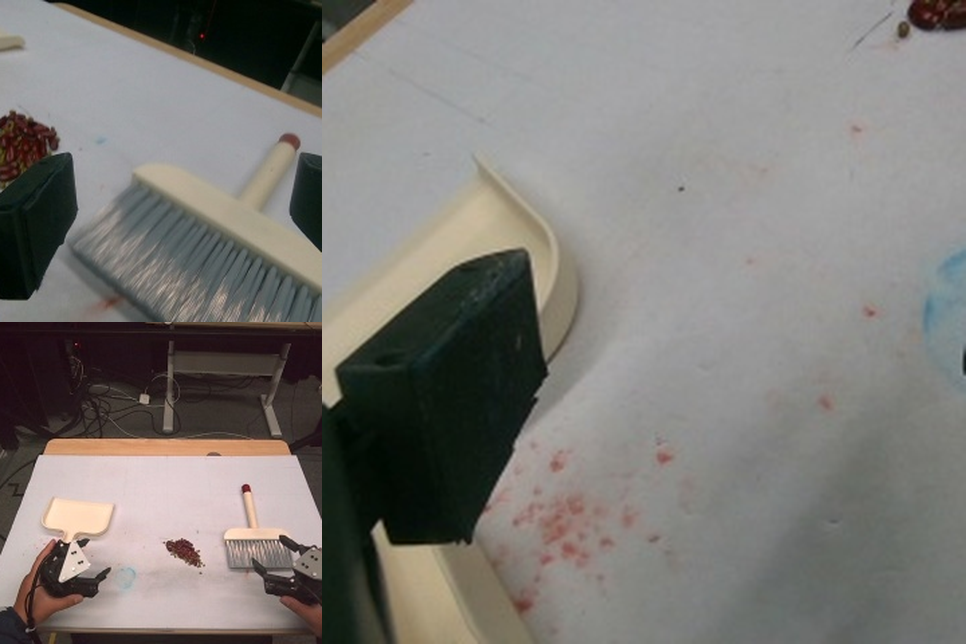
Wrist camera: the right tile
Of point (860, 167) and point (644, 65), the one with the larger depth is point (644, 65).
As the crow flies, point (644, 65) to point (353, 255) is 0.148 meters.
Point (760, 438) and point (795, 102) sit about 0.127 meters from each other.
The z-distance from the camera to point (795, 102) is 0.207 meters.
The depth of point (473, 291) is 0.094 meters.
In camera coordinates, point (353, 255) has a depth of 0.263 meters.
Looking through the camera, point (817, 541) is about 0.132 meters away.
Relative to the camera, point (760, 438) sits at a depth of 0.150 meters.
